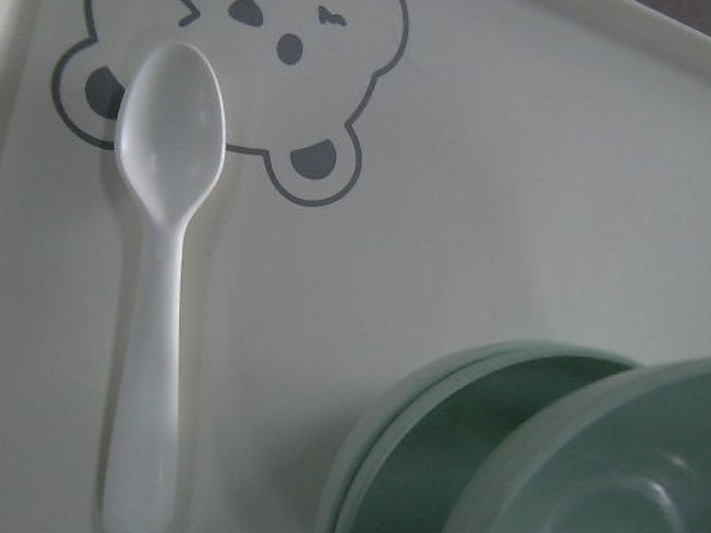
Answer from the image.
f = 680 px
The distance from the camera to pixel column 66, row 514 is 0.219 metres.
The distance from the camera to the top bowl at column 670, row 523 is 0.193 metres.
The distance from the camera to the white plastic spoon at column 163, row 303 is 0.221 metres.
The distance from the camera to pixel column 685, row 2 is 0.292 metres.
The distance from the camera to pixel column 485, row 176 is 0.263 metres.
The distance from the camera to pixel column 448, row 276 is 0.259 metres.
